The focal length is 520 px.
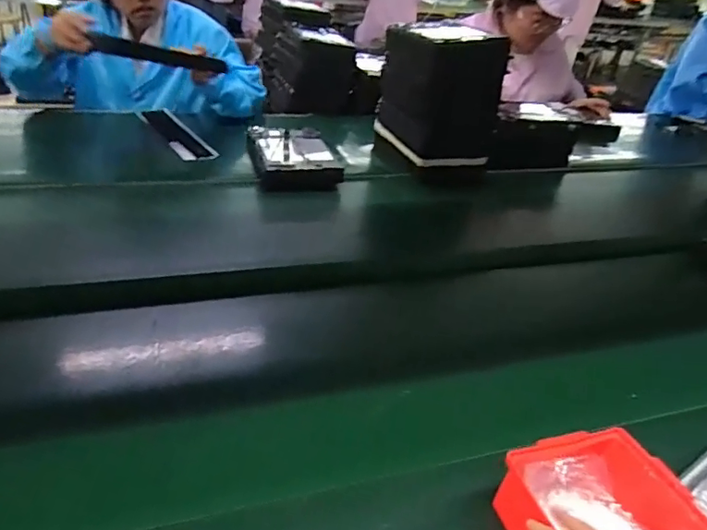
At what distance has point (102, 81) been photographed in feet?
3.489

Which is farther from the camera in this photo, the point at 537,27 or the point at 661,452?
the point at 537,27

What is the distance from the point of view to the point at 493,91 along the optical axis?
950 mm

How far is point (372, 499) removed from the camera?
0.455 m

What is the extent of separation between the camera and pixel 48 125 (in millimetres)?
1047

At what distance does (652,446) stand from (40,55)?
1.146 meters

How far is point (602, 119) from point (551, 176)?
36.2 centimetres

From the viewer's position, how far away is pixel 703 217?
1.353 m

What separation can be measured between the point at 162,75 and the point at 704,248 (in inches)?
43.07

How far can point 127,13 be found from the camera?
1.010 m

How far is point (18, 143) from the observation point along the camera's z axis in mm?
1058

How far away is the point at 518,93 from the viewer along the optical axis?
141.7 centimetres

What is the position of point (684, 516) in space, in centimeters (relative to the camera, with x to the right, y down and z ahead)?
(25.3, 19.3, 41.5)

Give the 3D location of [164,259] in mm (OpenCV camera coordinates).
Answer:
(-377, -10, 1006)

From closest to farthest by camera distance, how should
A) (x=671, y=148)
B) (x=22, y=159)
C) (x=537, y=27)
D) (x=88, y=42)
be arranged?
1. (x=88, y=42)
2. (x=22, y=159)
3. (x=537, y=27)
4. (x=671, y=148)

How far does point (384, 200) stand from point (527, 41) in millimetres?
601

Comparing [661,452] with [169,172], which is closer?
[661,452]

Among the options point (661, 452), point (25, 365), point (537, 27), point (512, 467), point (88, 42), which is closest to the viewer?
point (512, 467)

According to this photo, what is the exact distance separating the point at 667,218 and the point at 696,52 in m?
0.448

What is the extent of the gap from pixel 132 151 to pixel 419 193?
67.2 centimetres

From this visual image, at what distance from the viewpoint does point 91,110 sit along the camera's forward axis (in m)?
1.093

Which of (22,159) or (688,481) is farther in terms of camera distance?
(22,159)

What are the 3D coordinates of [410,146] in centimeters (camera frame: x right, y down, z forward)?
(10.9, -23.0, 101.2)
